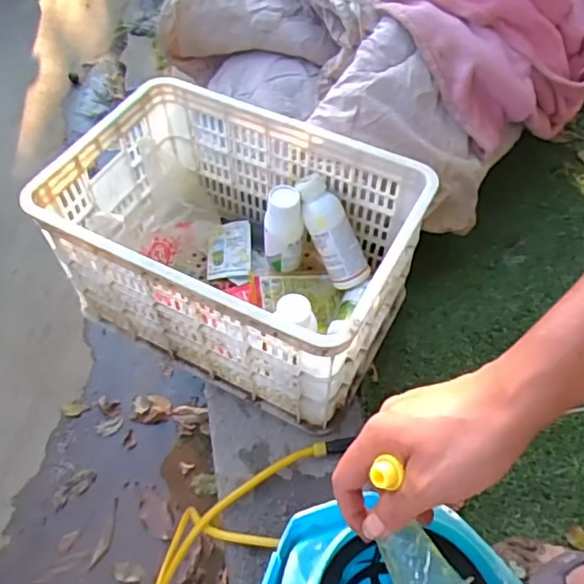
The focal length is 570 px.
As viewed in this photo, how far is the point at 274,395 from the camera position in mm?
902

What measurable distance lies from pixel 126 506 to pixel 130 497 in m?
0.021

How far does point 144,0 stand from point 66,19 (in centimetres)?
34.1

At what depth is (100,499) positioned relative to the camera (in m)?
1.290

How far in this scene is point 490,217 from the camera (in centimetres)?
118.0

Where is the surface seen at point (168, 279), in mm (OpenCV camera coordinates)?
(-160, -17, 742)

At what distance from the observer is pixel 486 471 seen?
30.7cm

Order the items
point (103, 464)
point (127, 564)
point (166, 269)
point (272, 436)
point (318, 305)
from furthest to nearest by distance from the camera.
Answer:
1. point (103, 464)
2. point (127, 564)
3. point (318, 305)
4. point (272, 436)
5. point (166, 269)

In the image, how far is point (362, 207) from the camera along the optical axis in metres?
0.979

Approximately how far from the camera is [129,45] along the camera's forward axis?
2.189 meters

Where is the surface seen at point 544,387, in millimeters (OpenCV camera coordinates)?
(132, 50, 298)

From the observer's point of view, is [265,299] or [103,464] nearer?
[265,299]

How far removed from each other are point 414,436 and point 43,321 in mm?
1444

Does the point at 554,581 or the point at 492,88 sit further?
the point at 492,88

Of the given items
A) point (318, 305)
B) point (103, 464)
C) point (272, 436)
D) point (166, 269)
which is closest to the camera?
point (166, 269)

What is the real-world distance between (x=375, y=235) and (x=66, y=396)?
2.963ft

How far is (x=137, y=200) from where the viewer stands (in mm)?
1070

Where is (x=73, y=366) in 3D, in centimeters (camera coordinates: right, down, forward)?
(-56.3, 19.3, 147.5)

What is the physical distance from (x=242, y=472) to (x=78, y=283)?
412mm

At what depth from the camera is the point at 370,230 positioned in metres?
1.004

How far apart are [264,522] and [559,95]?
96.8 cm

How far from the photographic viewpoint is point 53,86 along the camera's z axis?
216.3 cm

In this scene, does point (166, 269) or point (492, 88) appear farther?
point (492, 88)
